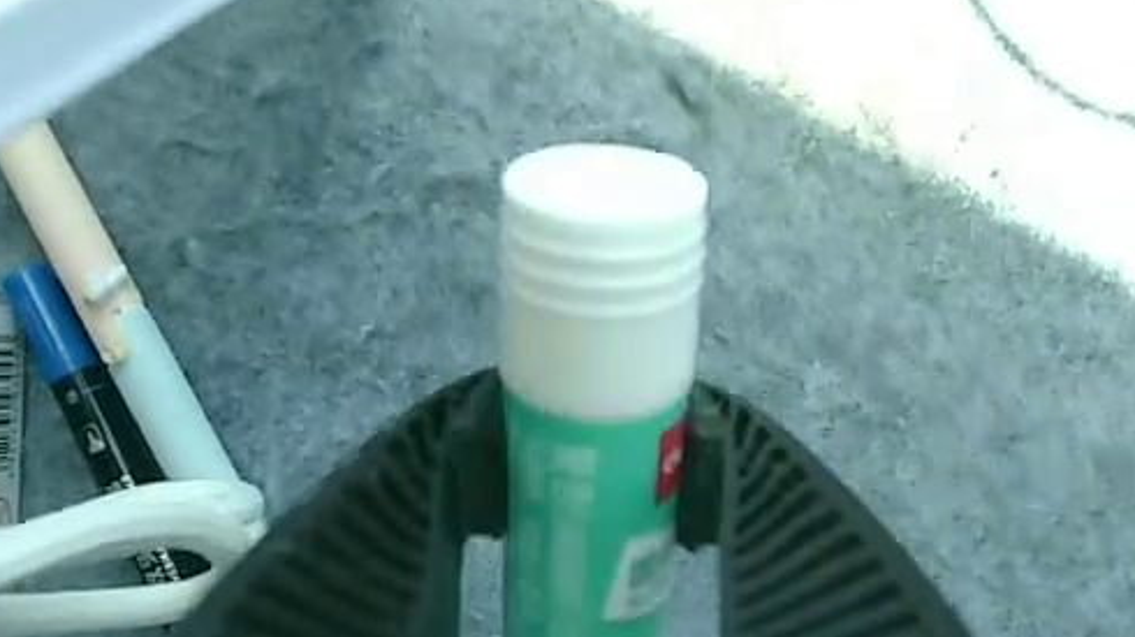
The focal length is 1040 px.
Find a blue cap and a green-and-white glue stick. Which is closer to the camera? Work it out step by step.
Blue cap: at (59, 341), depth ~ 21.6 cm
Green-and-white glue stick: at (601, 218), depth ~ 10.7 cm
Comparison: 10.7 < 21.6
Closer to the camera: green-and-white glue stick
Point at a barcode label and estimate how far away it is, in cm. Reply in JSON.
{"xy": [3, 348], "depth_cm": 21.7}
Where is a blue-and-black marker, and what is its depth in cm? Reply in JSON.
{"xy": [116, 452], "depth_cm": 21.5}
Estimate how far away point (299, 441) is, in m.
0.224
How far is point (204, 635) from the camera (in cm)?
8.3
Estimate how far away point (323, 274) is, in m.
0.229
